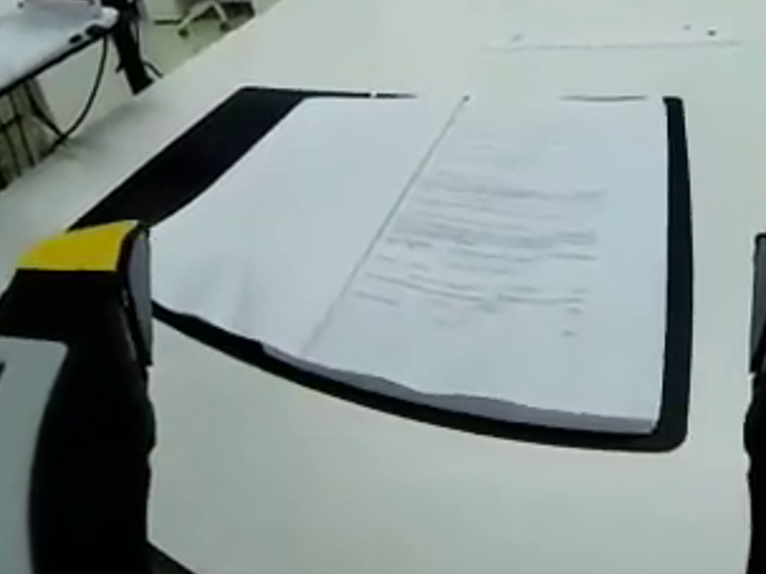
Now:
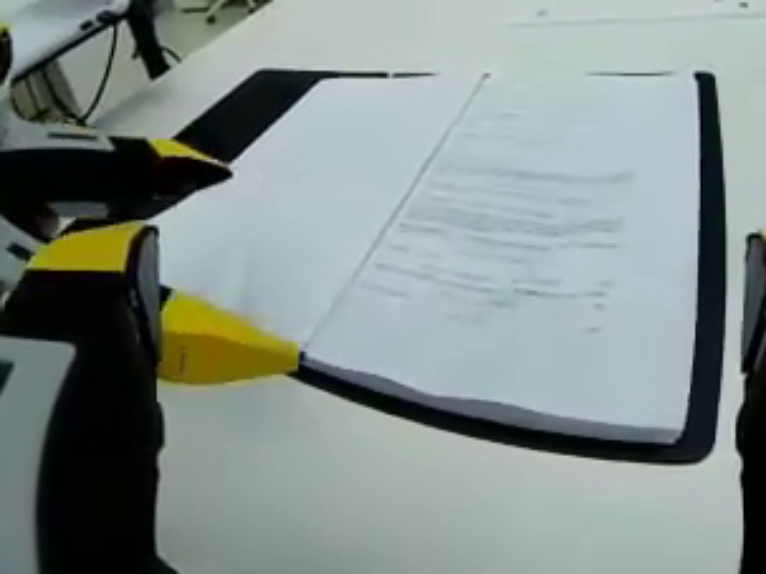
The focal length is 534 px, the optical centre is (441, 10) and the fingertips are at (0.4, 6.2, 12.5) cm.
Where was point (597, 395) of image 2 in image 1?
[576, 390]
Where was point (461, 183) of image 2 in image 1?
[444, 199]
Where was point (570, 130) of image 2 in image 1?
[546, 150]
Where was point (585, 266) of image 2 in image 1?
[562, 276]
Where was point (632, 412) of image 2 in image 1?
[609, 405]
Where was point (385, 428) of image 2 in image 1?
[377, 424]
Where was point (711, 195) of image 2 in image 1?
[679, 212]
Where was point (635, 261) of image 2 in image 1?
[609, 271]
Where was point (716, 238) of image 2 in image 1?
[684, 251]
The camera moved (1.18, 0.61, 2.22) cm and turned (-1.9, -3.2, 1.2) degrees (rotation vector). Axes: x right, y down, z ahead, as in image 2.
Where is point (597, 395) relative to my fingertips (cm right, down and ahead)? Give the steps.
In image 1: (576, 390)
Lens distortion: large, but it mostly cancels out here
With the camera's turn undone = (576, 390) rotated by (1.9, 3.2, -1.2) degrees = (613, 367)
Parallax in y = 367 - 395 = -28 px
Pixels from centre = 367 - 10 = 357 px
Depth = (focal length * move down - pixels from centre * move ahead) / parallax = (534 * 0.61 - 357 * 2.22) / (-28) = (325.74 - 792.54) / (-28) = -466.8 / (-28) = 16.7 cm
Right of the camera: about 6.3 cm
Down from the camera: about 15.5 cm
From the fingertips = (right, down, depth) - fingertips = (6.3, 15.5, 16.7) - (0.4, 6.2, 12.5) = (5.9, 9.3, 4.2) cm
Would the fingertips close on that exact spot? no
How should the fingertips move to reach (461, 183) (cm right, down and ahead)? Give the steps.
In image 1: (444, 199)
Lens distortion: small
With the camera's turn undone = (444, 199) rotated by (1.9, 3.2, -1.2) degrees = (477, 179)
Parallax in x = 477 - 461 = 16 px
Pixels from centre = 477 - 441 = 36 px
Depth = (focal length * move right - pixels from centre * move ahead) / parallax = (534 * 1.18 - 36 * 2.22) / 16 = (630.12 - 79.92) / 16 = 550.2 / 16 = 34.4 cm
Right of the camera: about 1.4 cm
Down from the camera: about 11.5 cm
From the fingertips = (right, down, depth) - fingertips = (1.4, 11.5, 34.4) - (0.4, 6.2, 12.5) = (1.0, 5.3, 21.9) cm
Would the fingertips close on that exact spot? no
